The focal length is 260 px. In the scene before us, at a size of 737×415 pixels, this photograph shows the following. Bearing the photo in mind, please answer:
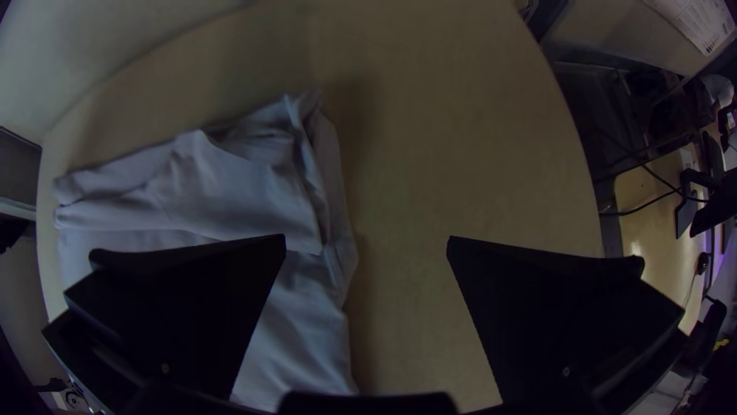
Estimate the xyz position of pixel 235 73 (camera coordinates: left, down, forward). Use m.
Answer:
(0.161, -0.125, 0.277)

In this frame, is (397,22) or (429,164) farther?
(397,22)

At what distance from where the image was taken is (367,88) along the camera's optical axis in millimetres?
266

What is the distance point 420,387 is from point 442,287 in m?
0.112

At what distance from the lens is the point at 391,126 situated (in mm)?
255

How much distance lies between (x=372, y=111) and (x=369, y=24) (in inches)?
4.87

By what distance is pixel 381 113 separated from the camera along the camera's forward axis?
0.259m

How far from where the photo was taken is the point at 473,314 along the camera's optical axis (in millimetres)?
84

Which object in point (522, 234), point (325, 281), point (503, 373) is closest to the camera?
point (503, 373)

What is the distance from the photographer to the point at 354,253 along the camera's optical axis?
227 millimetres

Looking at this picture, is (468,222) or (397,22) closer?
(468,222)

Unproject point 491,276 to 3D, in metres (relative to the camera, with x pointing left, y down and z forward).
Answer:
(-0.040, 0.032, 0.074)

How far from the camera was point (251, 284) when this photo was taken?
0.078 meters

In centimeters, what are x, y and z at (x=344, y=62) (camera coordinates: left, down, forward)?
(2.5, -12.5, 27.5)

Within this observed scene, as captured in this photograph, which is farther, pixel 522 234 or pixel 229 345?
pixel 522 234

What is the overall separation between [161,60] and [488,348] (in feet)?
1.627

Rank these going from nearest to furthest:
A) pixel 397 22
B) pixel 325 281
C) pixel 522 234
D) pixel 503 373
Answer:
1. pixel 503 373
2. pixel 325 281
3. pixel 522 234
4. pixel 397 22

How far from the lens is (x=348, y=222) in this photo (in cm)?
23.4

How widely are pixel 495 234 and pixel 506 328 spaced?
0.183 m

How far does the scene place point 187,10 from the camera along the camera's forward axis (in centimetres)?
28.2

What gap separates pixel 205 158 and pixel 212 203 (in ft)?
0.151

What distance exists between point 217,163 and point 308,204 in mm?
105

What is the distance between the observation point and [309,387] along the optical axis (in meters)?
0.191
